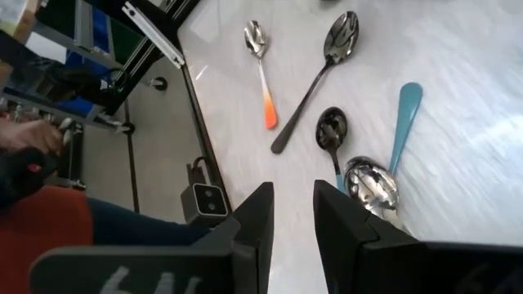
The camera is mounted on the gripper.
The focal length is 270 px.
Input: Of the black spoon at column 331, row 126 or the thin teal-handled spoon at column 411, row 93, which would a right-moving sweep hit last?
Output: The thin teal-handled spoon.
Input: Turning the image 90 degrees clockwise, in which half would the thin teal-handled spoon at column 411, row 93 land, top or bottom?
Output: Bottom.
